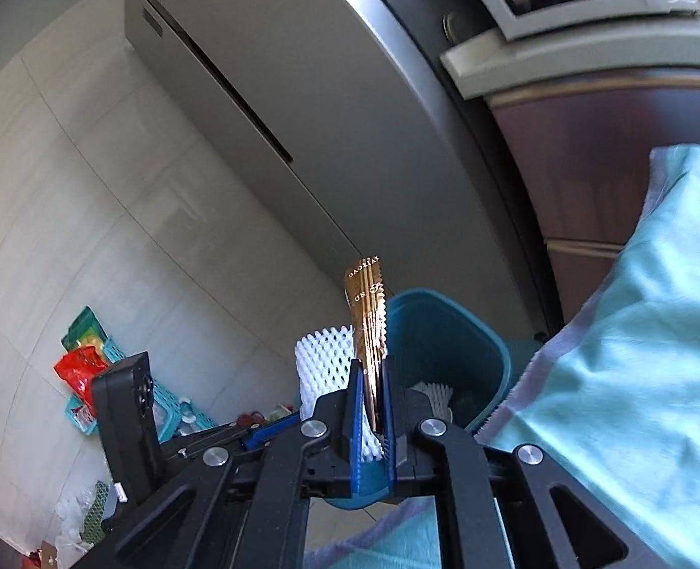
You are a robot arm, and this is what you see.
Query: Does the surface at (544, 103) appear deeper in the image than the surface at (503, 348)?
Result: Yes.
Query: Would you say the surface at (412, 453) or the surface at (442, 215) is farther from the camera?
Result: The surface at (442, 215).
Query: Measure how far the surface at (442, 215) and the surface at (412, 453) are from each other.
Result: 58.8 cm.
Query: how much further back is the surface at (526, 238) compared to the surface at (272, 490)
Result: 54.4 cm.
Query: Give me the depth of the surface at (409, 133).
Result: 48.2 cm.
